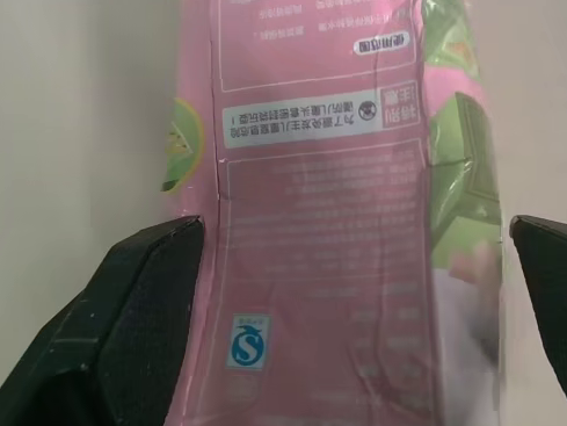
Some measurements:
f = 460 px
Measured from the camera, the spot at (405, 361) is 8 cm away.
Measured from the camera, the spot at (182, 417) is 9 cm away.
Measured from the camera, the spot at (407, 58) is 9 cm away.
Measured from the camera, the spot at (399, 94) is 9 cm away.
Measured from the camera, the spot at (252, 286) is 9 cm away.
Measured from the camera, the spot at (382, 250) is 9 cm away.
